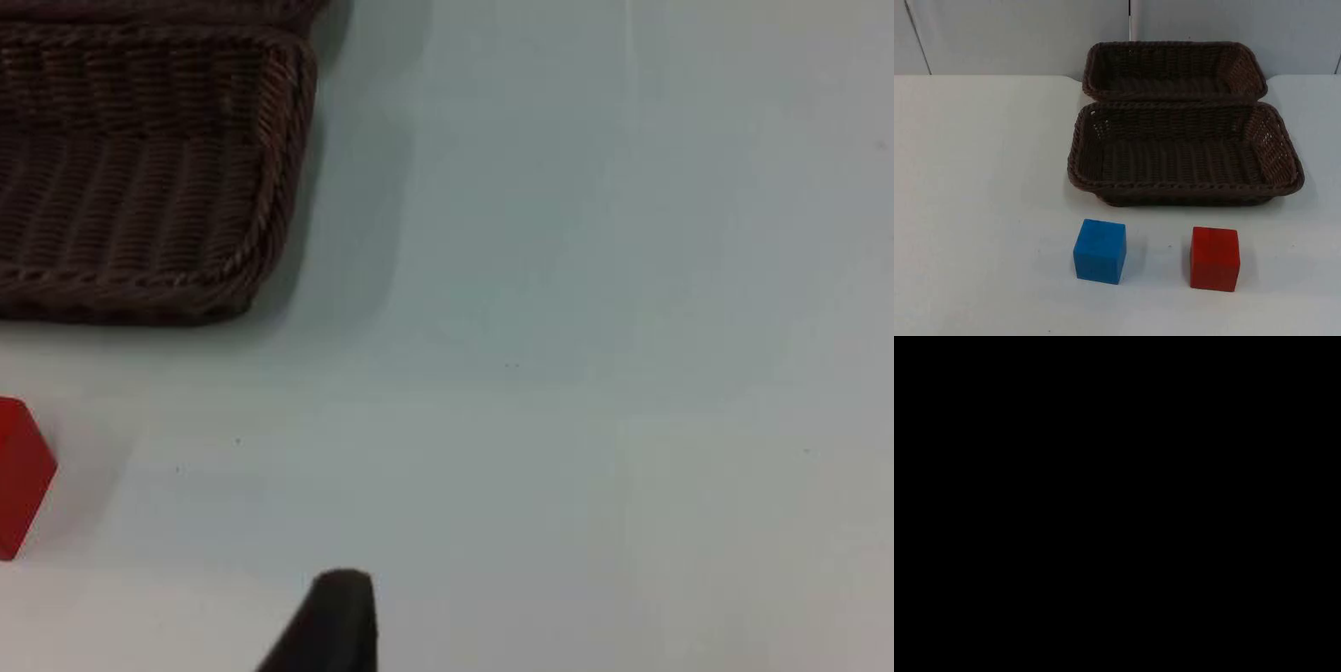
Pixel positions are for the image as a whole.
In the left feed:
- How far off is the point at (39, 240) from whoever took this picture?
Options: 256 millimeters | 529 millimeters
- 529 millimeters
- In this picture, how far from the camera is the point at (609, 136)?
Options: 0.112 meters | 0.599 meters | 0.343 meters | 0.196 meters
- 0.599 meters
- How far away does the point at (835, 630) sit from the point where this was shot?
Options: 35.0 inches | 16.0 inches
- 16.0 inches
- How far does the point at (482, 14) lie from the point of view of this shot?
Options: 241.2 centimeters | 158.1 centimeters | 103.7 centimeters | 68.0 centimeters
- 68.0 centimeters
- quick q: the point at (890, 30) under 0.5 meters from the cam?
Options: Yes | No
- No
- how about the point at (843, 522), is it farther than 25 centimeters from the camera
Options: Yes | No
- Yes
